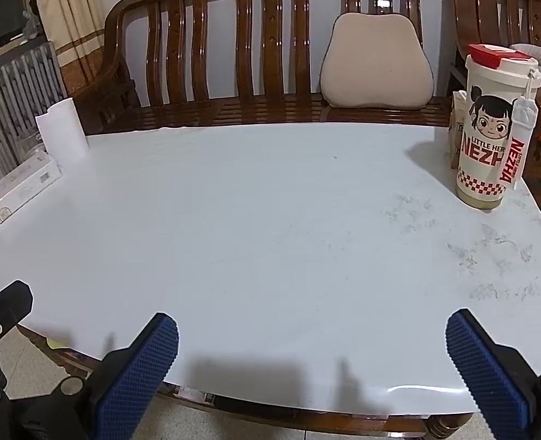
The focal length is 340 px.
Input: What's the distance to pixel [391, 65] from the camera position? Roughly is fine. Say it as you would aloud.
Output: One hundred five centimetres.
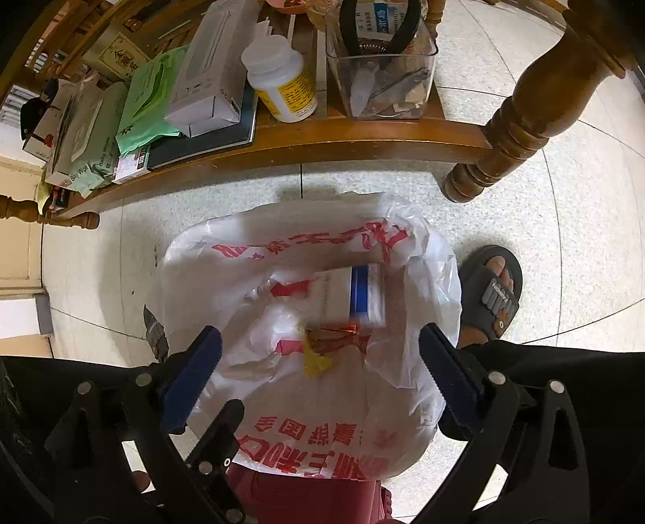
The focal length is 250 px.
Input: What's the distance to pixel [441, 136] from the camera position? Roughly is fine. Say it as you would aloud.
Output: Nineteen centimetres.
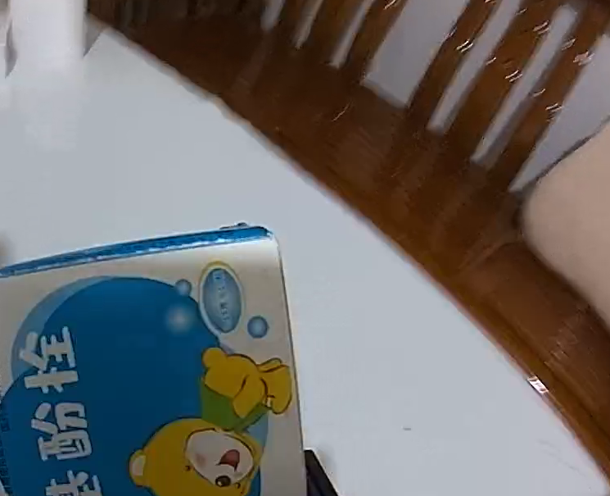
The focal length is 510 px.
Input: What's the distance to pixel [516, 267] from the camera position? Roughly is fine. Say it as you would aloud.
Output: Ninety-two centimetres.
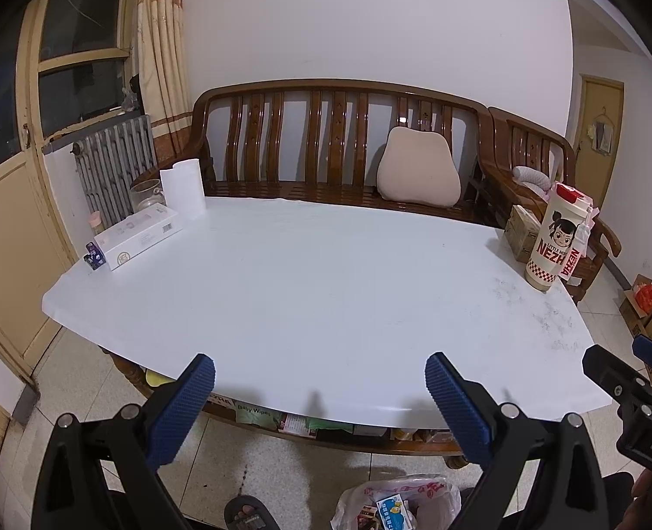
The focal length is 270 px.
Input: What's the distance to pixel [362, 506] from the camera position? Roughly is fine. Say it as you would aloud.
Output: Forty centimetres.
